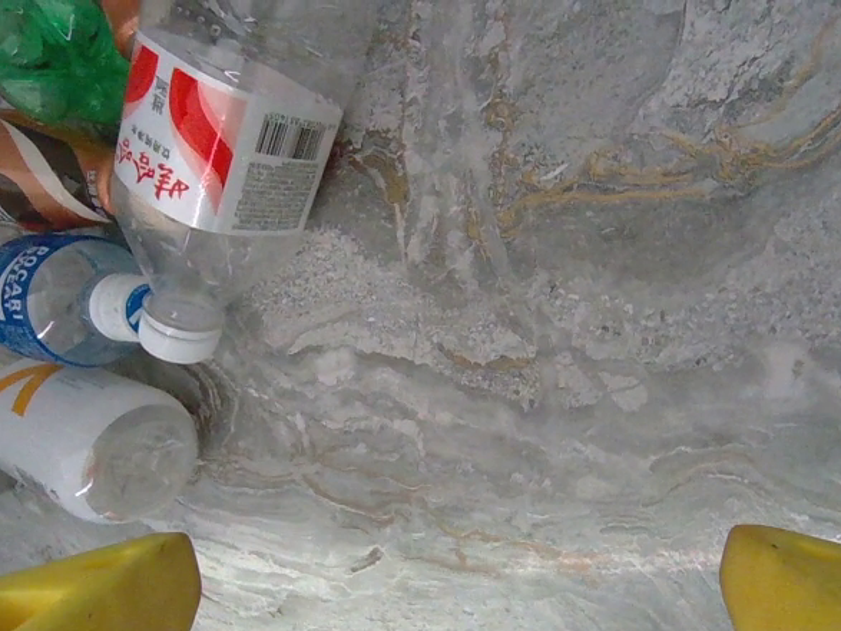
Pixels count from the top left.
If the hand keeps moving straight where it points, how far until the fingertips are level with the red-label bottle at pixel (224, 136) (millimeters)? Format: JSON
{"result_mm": 117}
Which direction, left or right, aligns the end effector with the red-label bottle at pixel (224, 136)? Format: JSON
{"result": "left"}
